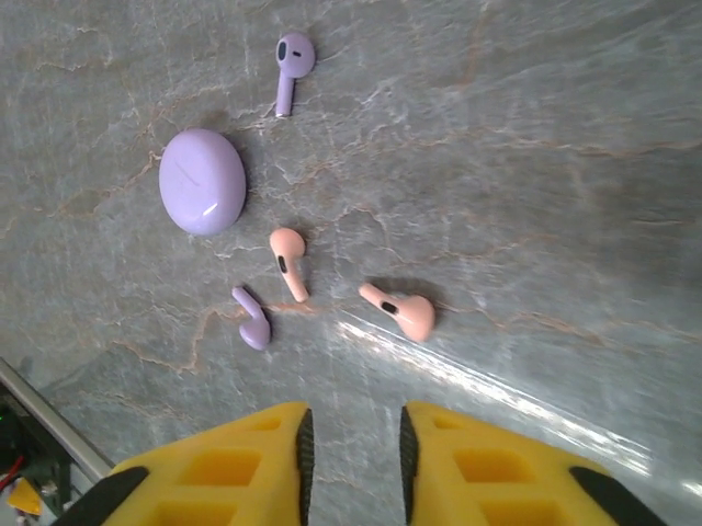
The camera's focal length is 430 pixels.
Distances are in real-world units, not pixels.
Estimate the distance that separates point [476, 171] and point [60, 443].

43.5 centimetres or so.

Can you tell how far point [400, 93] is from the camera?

The depth is 15.3 centimetres.

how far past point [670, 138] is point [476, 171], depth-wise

Roughly 3.0 centimetres.

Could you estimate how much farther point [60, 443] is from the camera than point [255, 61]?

Approximately 19.5 centimetres.

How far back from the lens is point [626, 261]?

Depth: 12.2 centimetres.

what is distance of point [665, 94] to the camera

Roughly 11.2 centimetres.

